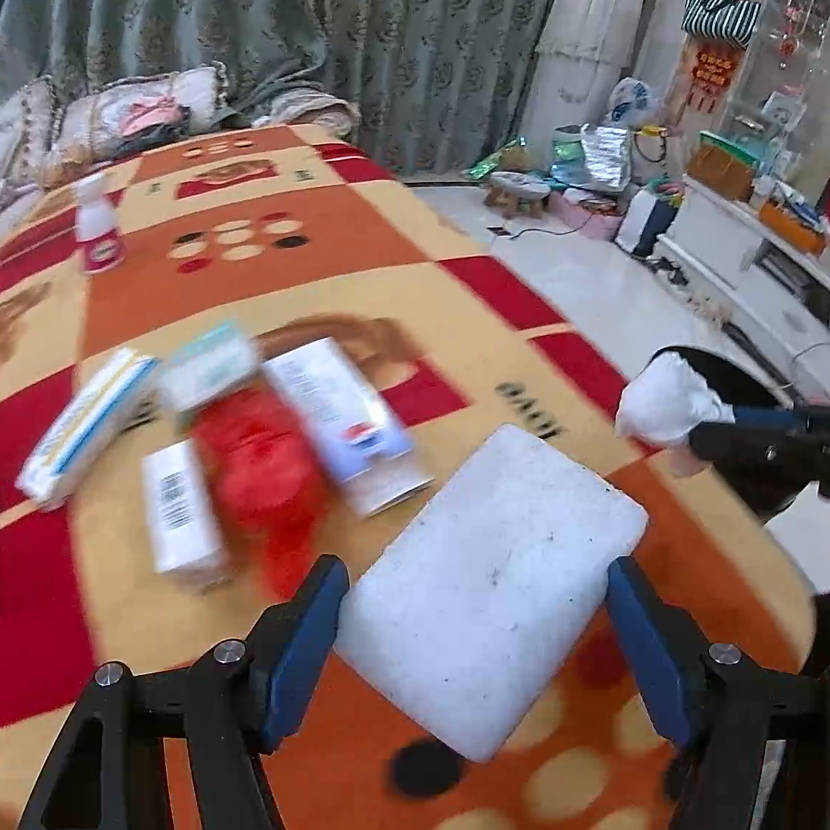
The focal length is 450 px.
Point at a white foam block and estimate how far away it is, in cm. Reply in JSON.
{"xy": [490, 583], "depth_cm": 11.1}
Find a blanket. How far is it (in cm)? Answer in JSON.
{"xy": [352, 220], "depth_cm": 44.3}
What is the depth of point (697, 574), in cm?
24.4
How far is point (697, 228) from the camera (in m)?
1.515
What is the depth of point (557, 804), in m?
0.152
